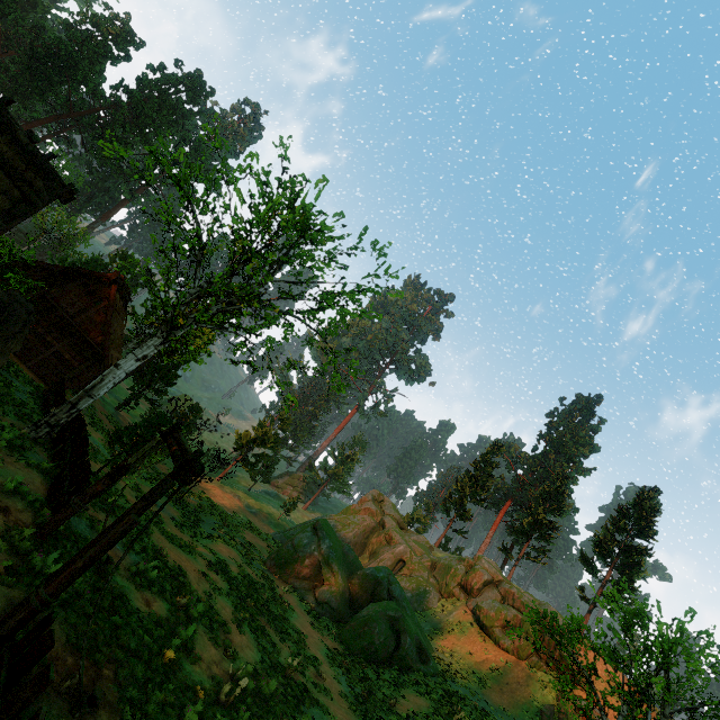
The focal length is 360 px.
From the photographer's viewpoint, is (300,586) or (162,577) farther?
(300,586)

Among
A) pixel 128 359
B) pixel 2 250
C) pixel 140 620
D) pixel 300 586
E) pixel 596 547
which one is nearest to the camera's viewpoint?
pixel 140 620

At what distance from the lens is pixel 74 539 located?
9211 mm

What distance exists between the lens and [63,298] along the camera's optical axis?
24422mm

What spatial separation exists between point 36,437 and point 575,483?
215 ft

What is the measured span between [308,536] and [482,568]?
1679 centimetres

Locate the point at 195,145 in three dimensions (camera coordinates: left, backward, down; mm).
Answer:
(29558, -64562, -38435)

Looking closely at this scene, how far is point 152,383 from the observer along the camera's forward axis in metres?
38.2

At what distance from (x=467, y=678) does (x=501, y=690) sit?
2301mm

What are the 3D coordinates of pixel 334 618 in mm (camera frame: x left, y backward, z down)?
(1714, -24375, 17481)

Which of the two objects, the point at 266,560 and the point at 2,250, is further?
the point at 266,560

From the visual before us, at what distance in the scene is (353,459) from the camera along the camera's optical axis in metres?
63.0

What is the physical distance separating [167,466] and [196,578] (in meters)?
24.0

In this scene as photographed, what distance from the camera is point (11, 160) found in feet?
45.2

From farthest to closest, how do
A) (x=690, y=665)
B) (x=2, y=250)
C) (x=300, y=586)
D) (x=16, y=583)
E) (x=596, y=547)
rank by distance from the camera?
(x=596, y=547) → (x=300, y=586) → (x=2, y=250) → (x=690, y=665) → (x=16, y=583)

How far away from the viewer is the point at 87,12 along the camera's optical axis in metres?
53.3

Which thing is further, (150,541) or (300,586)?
(300,586)

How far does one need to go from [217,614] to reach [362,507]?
1278 inches

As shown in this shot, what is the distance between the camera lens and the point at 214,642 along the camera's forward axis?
1116cm

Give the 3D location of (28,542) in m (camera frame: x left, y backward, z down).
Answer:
(6.90, -7.49, 3.80)

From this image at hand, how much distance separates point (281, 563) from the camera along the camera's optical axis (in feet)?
86.7

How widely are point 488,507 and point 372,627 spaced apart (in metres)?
48.3

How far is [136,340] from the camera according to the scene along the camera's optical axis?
35.1 metres
